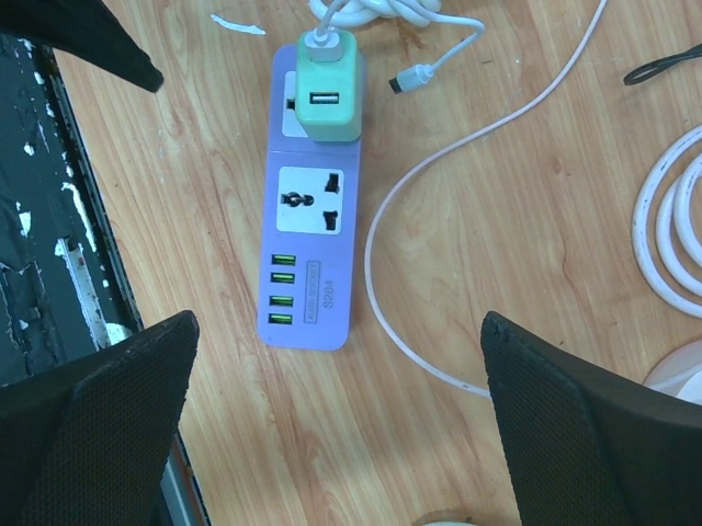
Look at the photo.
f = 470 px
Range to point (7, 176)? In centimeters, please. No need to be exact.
28 cm

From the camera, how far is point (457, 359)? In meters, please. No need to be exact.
0.27 m

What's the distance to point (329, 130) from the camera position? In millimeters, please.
208 mm

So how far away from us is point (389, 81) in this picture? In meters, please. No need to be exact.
0.27 m

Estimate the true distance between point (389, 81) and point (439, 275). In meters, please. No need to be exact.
0.12 m

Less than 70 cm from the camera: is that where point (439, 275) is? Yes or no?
yes

